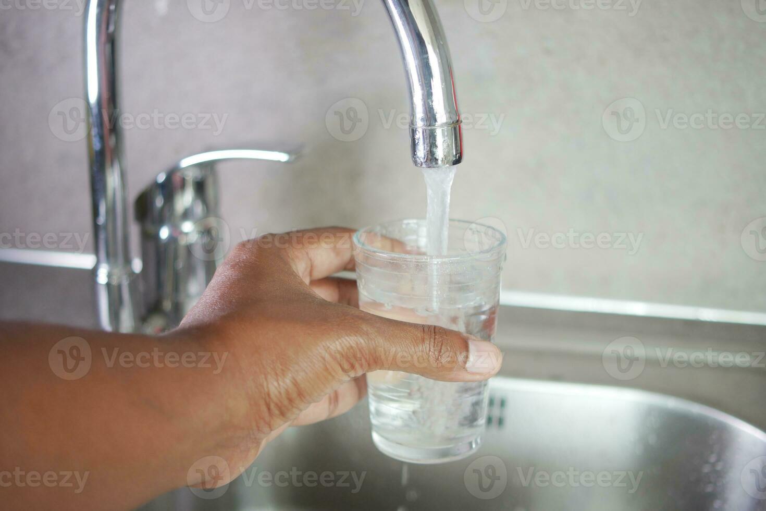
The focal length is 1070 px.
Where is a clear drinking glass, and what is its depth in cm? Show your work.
Position in the image: (430, 303)
Edges: (425, 222), (427, 461)
Apparent size = √((427 - 425)² + (461 - 222)²) = 239 px
True size ≈ 11.2 cm
Depth = focal length · true size / apparent size = 1070 · 11.2 / 239 = 50.1 cm
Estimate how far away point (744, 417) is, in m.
0.585
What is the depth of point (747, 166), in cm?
62.2
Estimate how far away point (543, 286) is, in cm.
67.5
